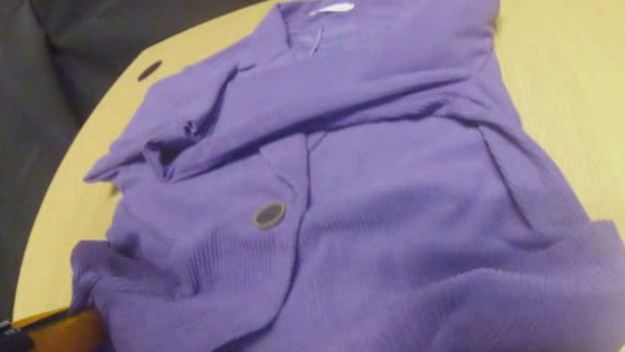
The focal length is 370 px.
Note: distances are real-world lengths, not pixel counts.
Q: The spot at (x=226, y=283) from the spot at (x=414, y=77), distance?
A: Roughly 0.202 metres.
Q: What is the distance between the camera and the spot at (x=611, y=263)?
A: Roughly 0.112 metres.
Q: Check whether the distance from the camera to the spot at (x=185, y=346) exceeds 0.4 metres.
A: No.
Q: What's the depth to the spot at (x=588, y=305)?
A: Roughly 0.105 metres.
Q: what is distance of the spot at (x=353, y=184) to the camera
A: Roughly 0.224 metres.
